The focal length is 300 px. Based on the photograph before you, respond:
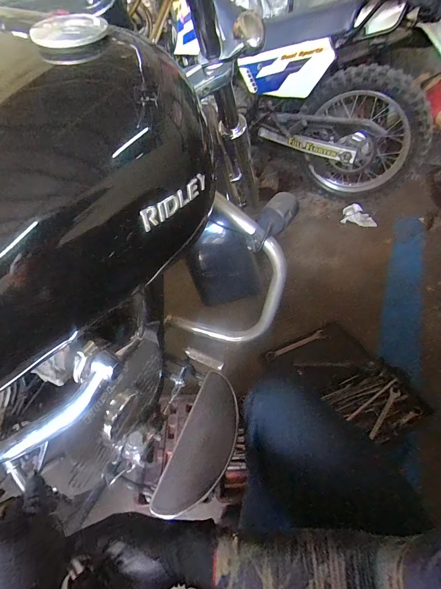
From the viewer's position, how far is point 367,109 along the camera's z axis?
149.2 cm

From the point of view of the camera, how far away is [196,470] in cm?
63.5

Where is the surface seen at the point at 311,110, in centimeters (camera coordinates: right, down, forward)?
(44.9, -90.2, 147.4)

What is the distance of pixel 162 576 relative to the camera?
0.322 meters

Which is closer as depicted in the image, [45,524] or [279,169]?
[45,524]

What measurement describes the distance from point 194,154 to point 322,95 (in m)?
1.395

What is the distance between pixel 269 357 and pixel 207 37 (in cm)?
84.3

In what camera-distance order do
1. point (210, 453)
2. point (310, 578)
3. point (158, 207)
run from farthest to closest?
point (210, 453)
point (310, 578)
point (158, 207)

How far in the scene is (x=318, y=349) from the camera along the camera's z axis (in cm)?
105.9

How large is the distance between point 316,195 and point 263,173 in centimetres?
42.6

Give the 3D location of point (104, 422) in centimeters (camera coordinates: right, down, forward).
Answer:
(-19.5, 21.4, 50.4)

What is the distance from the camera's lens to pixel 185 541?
34.3cm

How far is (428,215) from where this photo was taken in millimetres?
1377

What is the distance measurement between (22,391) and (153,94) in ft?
1.324

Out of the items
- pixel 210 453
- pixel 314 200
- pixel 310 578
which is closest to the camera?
pixel 310 578

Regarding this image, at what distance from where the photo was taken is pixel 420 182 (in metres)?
1.603

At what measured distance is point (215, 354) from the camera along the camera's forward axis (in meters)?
1.076

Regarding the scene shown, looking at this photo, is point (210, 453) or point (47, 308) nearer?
point (47, 308)

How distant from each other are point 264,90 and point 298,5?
89.8 cm

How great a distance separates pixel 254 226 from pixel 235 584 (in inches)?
20.15

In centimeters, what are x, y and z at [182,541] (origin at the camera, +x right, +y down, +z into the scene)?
(-4.3, 28.2, 34.3)

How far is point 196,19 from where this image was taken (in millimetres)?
486

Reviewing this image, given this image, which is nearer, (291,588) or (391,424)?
(291,588)
